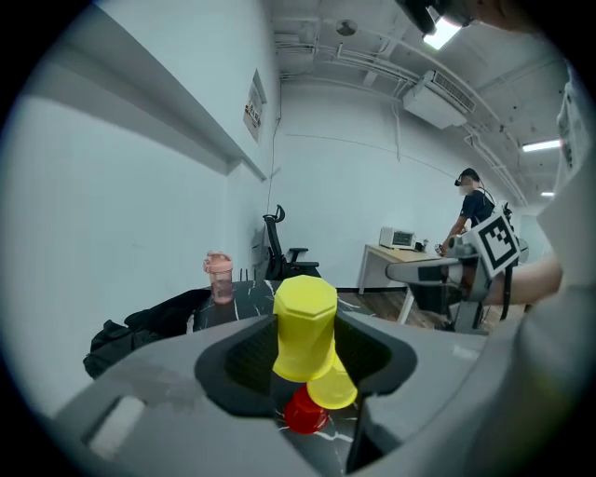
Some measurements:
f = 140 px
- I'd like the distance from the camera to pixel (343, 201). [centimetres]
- 170.9cm
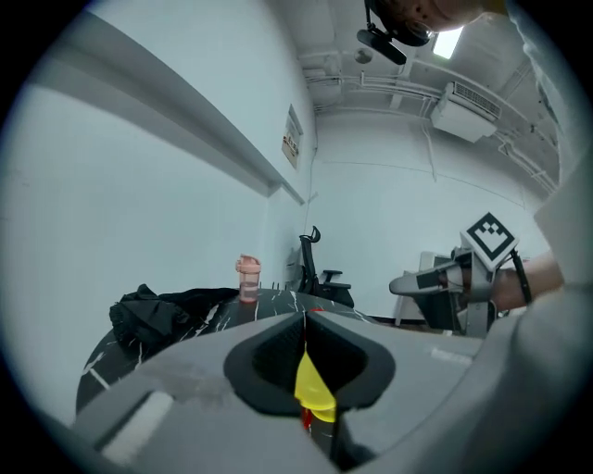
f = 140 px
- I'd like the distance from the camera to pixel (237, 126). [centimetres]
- 51.8cm
